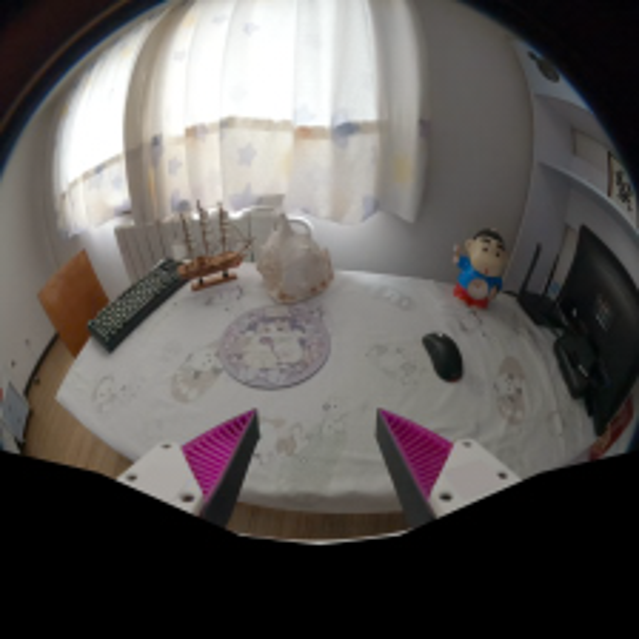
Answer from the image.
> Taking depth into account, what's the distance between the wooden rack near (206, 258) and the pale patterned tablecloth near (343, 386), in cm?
46.0
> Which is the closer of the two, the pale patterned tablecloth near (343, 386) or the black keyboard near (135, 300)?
pale patterned tablecloth
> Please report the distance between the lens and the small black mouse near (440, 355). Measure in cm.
45.4
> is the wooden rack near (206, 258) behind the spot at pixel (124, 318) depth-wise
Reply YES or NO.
YES
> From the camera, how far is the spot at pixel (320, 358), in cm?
47.0
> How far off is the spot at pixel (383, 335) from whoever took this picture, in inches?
20.7
